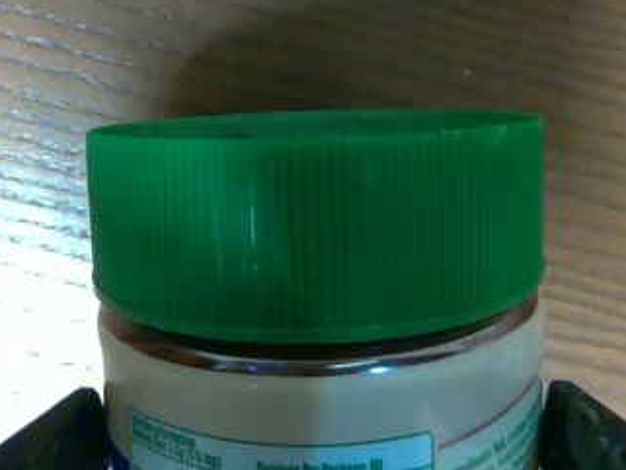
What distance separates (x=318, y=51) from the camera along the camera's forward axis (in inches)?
4.97

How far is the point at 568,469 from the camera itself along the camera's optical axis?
0.262ft

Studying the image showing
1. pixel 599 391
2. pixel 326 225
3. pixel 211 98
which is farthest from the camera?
pixel 599 391

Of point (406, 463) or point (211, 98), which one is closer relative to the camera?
point (406, 463)

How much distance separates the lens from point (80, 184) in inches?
4.91

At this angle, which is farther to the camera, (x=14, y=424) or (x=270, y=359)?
(x=14, y=424)

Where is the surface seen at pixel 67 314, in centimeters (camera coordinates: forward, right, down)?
(12.9, -5.0, 1.6)

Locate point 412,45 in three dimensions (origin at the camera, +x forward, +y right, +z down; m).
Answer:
(0.129, 0.021, -0.039)

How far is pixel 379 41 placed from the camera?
128mm

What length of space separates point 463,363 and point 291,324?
2.2 cm

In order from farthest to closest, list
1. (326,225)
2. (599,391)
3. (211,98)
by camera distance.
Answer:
(599,391), (211,98), (326,225)

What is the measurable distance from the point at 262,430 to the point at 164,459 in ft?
0.05

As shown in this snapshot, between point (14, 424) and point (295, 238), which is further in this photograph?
point (14, 424)

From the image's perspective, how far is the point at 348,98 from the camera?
12.9 centimetres

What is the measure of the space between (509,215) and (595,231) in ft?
0.26

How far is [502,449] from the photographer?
0.08 m

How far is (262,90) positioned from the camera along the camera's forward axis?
0.414 feet

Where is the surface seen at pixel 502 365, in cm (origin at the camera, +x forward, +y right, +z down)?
(8.1, 2.4, 1.7)

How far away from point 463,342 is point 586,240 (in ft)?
0.27

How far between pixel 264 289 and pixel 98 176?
0.091 feet

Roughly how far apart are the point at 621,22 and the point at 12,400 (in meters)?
0.15

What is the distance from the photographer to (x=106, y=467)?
0.289ft

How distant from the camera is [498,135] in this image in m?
0.07
